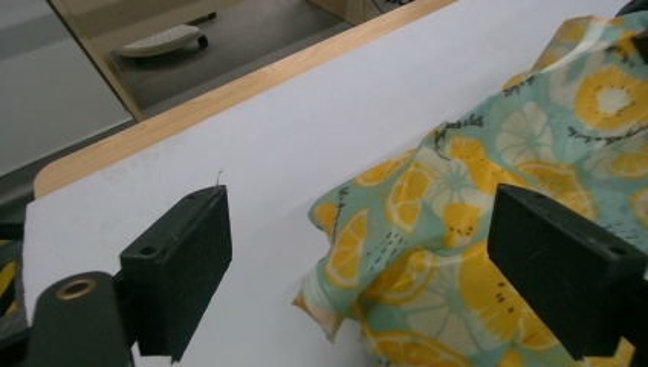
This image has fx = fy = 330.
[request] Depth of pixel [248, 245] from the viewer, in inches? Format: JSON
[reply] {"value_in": 10.3}
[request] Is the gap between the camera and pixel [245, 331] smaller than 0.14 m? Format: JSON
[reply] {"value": false}
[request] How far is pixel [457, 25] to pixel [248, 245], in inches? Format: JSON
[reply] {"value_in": 15.6}
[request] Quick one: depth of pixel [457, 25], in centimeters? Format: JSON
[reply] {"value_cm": 44.1}
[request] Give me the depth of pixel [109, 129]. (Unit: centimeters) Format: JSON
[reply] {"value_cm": 126.6}
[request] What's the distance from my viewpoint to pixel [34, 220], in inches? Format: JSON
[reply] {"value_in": 11.9}
